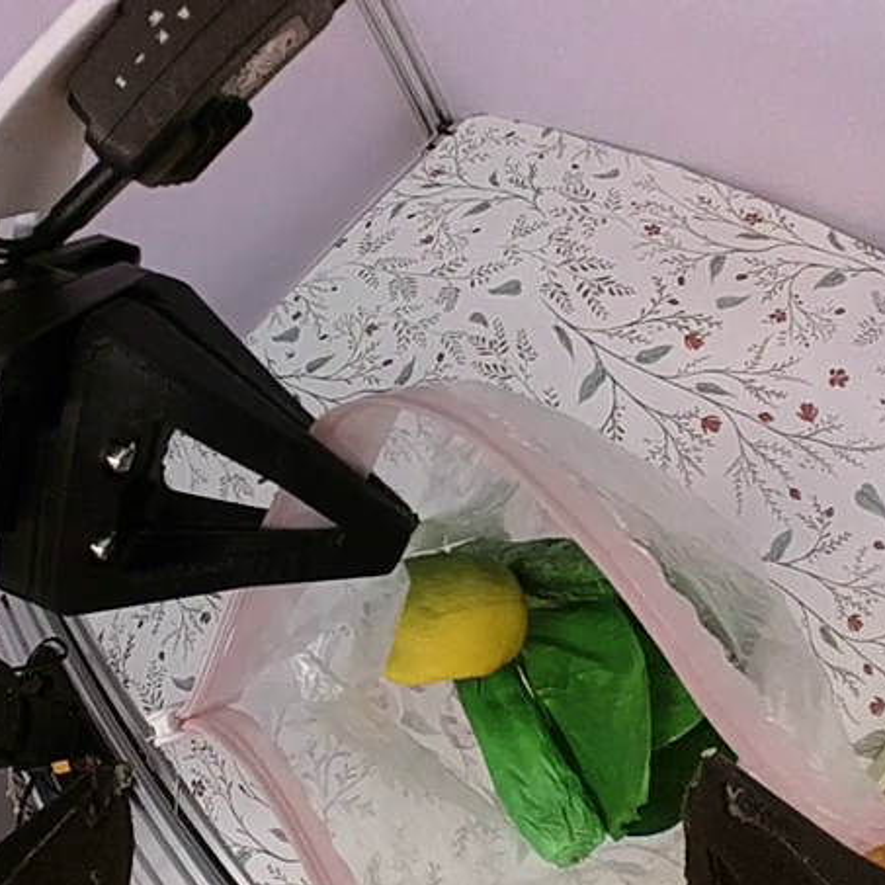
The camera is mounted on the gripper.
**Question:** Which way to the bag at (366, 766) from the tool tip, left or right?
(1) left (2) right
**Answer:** 1

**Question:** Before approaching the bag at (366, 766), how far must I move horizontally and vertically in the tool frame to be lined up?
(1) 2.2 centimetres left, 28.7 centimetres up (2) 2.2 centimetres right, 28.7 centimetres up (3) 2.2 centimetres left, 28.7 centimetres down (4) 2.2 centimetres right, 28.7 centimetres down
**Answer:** 3

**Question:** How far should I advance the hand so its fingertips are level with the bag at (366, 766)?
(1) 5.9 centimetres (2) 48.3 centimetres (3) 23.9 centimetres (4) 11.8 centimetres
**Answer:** 3

